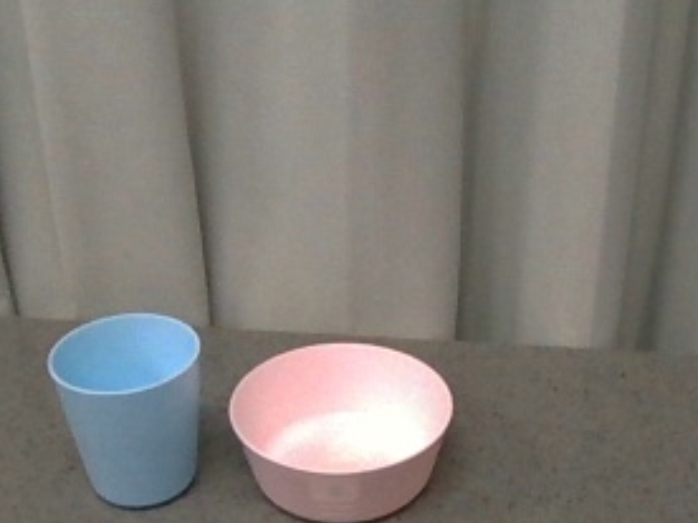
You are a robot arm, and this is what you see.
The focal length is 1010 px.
Input: Give me the range from the camera to the spot at pixel (630,117). Roughly is fine. Use a full sentence.
Output: Measured from the camera, the spot at pixel (630,117) is 61 cm away.
Input: From the spot at pixel (74,476), how far is the spot at pixel (398,102)? Roughly is fine. Use a full sentence.
Output: A string stretched from the spot at pixel (74,476) to the spot at pixel (398,102) would measure 29 cm.
Input: Is the camera more than 110 cm away from the spot at pixel (74,476)? Return a boolean.
Output: false
Input: The spot at pixel (92,8) to the spot at pixel (370,266), how far? Roughly is fine. Use a full sentence.
Output: distance from the spot at pixel (92,8) to the spot at pixel (370,266) is roughly 23 cm
Input: Give me the range from the camera to the spot at pixel (370,266). Roughly is fine. Use a full sentence.
Output: The spot at pixel (370,266) appears at a camera distance of 66 cm.
Input: Estimate depth: the spot at pixel (587,289). Roughly is fine. Use a full sentence.
Output: The camera's distance to the spot at pixel (587,289) comes out to 66 cm.
Input: How far off is the spot at pixel (398,102) from whoever took this picture? Roughly is fine. Use a full sentence.
Output: In this image, the depth of the spot at pixel (398,102) is roughly 61 cm.
